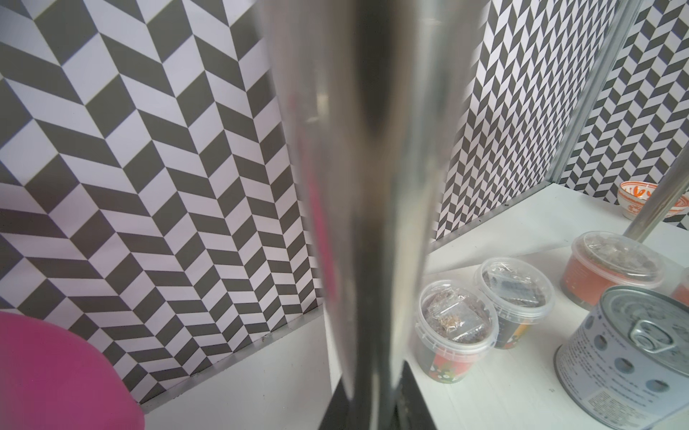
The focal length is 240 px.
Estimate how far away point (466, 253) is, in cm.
46.1
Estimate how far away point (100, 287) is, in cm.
21.1
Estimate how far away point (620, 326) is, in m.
0.182
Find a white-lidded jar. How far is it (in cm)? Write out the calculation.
Position in the image: (520, 291)
Edge pixels: (505, 257), (528, 328)
Size in pixels = √((528 − 505)² + (328 − 257)²) = 75 px
Physical size ≈ 6.9 cm
Depth = focal length × physical size / size in pixels = 240 × 6.9 / 75 = 22.1 cm
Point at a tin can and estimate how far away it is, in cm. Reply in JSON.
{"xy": [623, 359], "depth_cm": 17.5}
